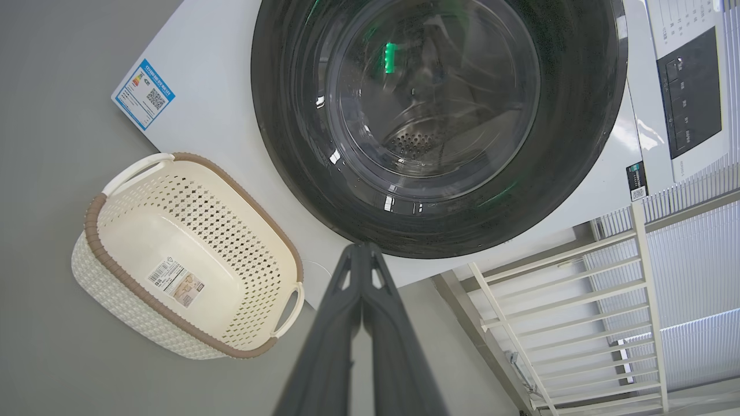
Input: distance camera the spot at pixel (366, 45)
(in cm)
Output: 38.1
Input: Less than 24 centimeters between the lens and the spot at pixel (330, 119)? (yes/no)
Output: no
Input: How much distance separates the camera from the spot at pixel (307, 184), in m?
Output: 0.431
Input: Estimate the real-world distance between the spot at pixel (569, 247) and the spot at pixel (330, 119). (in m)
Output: 1.444
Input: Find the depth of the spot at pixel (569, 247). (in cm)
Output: 136.4
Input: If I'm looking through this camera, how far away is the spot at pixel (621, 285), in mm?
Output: 1291
